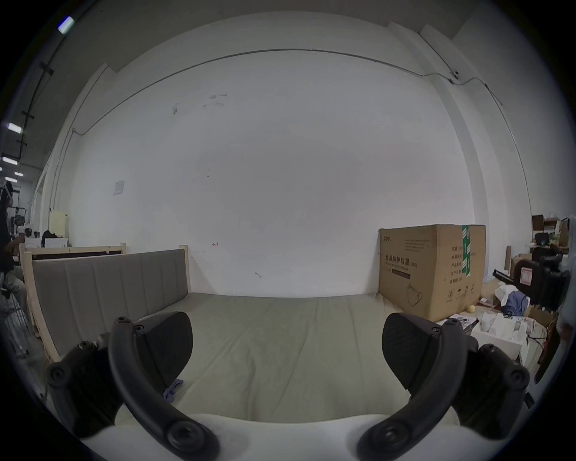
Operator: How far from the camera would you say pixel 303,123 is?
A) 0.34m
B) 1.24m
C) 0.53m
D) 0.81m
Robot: B
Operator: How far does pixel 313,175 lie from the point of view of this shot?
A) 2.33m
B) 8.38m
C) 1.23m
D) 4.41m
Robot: C
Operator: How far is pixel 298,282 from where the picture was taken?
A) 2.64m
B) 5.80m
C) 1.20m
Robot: C
